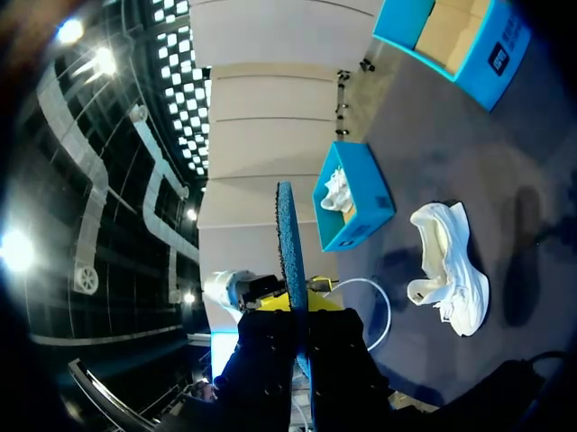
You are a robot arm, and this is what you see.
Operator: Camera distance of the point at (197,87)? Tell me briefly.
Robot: Depth: 311cm.
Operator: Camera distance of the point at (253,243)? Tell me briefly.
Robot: Depth: 193cm.
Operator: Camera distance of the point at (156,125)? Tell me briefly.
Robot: Depth: 341cm.
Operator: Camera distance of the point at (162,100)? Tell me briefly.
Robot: Depth: 306cm.
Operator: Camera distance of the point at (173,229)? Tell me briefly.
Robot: Depth: 483cm.
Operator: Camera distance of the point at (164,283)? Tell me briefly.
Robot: Depth: 427cm.
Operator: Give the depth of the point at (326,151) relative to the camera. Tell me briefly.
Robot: The point at (326,151) sits about 252cm away.
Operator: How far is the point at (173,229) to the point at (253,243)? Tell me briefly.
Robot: My estimate is 446cm.
